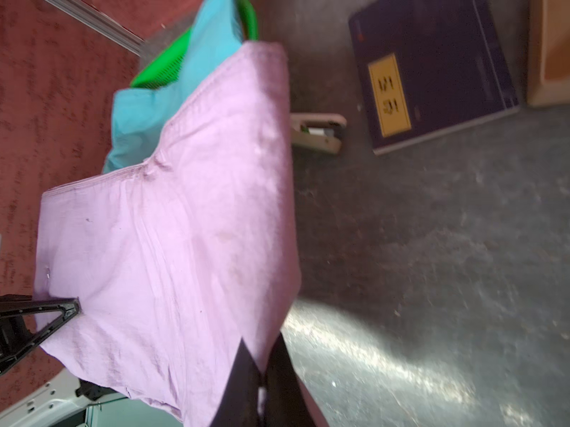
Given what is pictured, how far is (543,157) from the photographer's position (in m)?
0.251

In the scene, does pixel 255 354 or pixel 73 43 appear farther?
pixel 73 43

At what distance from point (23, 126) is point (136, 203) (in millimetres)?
595

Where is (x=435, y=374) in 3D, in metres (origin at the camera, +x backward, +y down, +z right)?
(-0.281, 0.163, 0.161)

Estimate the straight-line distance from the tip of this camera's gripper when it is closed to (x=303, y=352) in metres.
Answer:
0.302

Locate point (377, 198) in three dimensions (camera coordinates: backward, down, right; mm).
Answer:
(-322, -18, 117)

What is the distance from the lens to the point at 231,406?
6.0 cm

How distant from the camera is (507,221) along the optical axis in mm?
261

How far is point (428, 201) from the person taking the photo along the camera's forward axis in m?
0.295

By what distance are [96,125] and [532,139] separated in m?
0.903

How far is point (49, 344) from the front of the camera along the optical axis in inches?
10.12

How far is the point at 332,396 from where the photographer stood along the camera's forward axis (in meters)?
0.335

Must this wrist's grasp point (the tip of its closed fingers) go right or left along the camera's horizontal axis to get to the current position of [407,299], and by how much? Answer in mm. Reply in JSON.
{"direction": "right", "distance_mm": 150}

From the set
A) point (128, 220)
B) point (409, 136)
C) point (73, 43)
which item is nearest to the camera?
point (128, 220)

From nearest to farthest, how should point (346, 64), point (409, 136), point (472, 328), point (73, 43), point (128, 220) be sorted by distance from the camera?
point (128, 220) < point (472, 328) < point (409, 136) < point (346, 64) < point (73, 43)

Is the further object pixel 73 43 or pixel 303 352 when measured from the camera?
pixel 73 43

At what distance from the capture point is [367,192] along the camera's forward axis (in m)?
0.329

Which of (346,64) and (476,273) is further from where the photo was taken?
(346,64)

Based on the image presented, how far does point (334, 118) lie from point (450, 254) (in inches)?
7.98

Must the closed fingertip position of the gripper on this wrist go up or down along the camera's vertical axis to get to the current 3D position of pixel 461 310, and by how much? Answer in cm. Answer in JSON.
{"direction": "down", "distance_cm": 4.6}

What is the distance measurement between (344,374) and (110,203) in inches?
13.87

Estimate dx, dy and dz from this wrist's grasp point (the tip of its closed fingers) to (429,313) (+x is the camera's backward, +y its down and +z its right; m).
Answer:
(-0.192, 0.054, 0.168)

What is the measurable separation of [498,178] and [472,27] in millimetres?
156

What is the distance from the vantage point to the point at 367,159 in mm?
332

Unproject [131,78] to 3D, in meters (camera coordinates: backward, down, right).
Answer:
(-0.722, -0.410, -0.499)

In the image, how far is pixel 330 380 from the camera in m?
0.338

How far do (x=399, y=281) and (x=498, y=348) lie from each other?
0.097 metres
